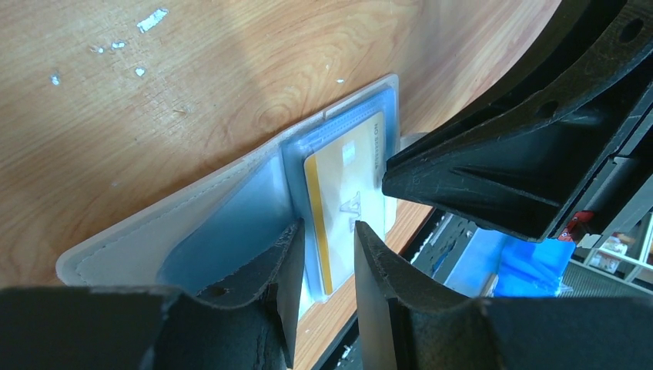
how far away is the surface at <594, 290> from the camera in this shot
3951 mm.
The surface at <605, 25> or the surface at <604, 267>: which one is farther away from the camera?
The surface at <604, 267>.
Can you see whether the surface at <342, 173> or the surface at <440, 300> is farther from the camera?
The surface at <342, 173>.
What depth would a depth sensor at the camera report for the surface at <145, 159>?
95 mm.
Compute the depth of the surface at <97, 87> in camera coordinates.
80 mm.
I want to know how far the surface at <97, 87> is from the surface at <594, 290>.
5180 mm.
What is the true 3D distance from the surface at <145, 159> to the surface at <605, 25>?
176 mm.
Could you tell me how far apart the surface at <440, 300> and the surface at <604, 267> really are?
5177 mm.
